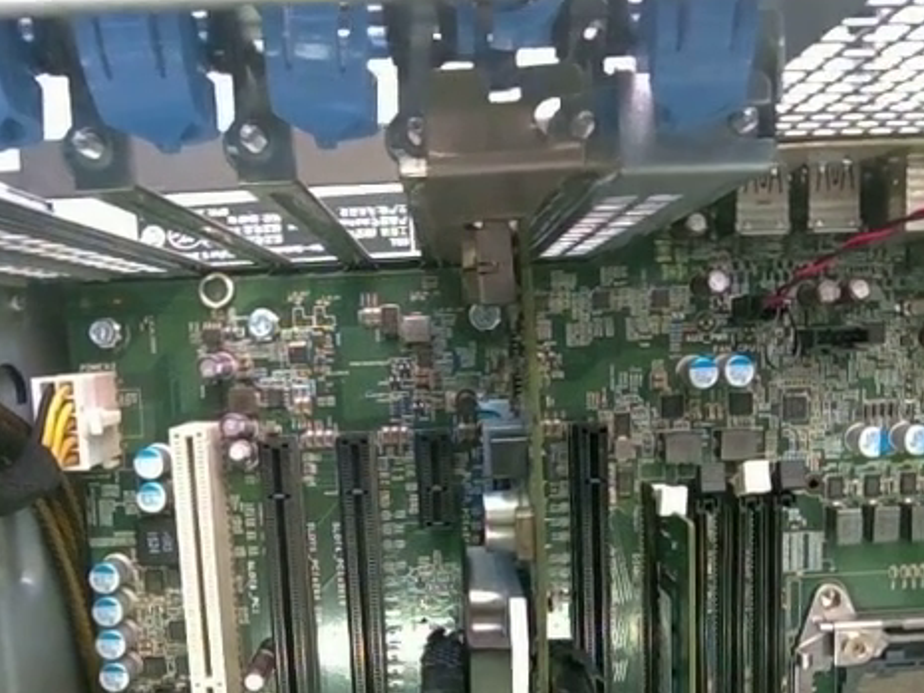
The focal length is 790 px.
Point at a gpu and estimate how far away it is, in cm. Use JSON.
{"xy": [505, 616], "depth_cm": 14.3}
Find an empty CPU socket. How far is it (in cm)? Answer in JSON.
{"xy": [913, 664], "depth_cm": 21.8}
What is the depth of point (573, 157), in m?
0.097
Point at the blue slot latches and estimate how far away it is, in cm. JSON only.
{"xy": [130, 68], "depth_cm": 8.2}
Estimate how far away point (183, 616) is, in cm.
21.3
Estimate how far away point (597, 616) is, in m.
0.214
